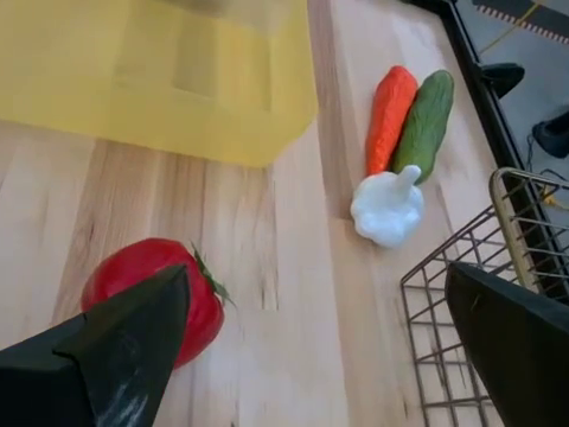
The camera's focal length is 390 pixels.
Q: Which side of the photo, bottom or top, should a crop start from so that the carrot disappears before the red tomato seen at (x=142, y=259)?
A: top
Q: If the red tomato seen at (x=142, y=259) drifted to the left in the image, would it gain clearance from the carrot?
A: yes
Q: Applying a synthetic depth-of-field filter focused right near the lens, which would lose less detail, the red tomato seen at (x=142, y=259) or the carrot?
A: the red tomato
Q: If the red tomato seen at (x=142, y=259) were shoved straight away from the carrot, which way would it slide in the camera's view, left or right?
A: left
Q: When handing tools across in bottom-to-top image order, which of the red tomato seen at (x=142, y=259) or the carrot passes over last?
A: the carrot
